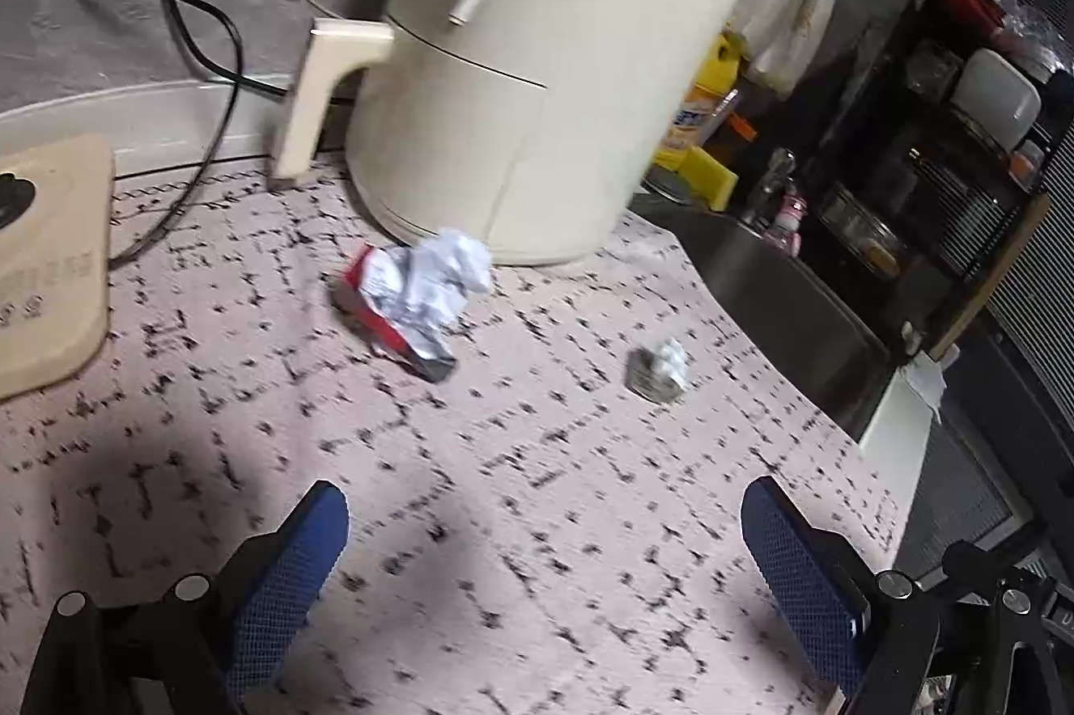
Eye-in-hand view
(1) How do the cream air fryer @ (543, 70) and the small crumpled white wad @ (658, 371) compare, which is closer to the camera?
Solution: the cream air fryer
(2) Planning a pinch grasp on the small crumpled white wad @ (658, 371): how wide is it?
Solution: 42 millimeters
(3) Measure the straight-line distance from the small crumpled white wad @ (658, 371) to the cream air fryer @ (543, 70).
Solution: 191 millimeters
